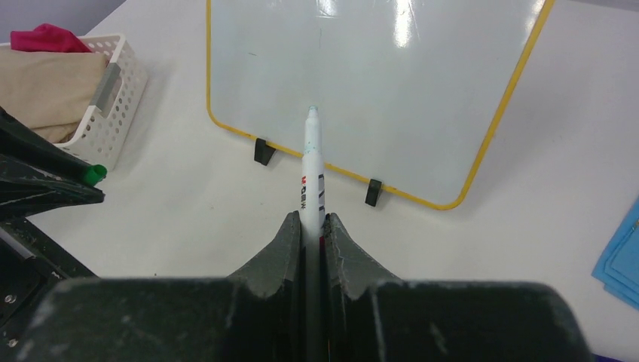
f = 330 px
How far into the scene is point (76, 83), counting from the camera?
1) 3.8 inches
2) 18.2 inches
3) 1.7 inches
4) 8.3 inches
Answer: 2
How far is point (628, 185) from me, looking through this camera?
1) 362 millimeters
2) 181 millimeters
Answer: 1
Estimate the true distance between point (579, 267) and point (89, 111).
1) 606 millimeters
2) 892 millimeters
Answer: 1
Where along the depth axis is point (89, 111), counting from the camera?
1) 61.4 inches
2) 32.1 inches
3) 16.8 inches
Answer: 3
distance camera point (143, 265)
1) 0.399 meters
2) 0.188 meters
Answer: 1
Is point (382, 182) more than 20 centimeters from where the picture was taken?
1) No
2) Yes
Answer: 2
